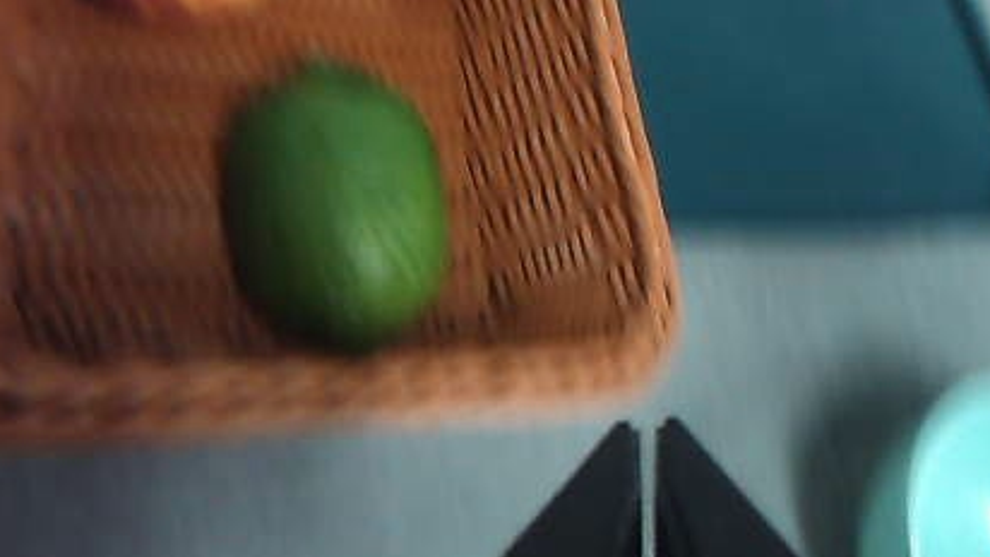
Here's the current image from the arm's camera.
**Question:** Measuring the gap starting at the gripper and ending at the avocado, which direction would the ruler point, from the camera's view, left or right?
**Answer:** left

**Question:** If the avocado gets towed away from the middle of the image, which side goes last, left or right?
**Answer:** right

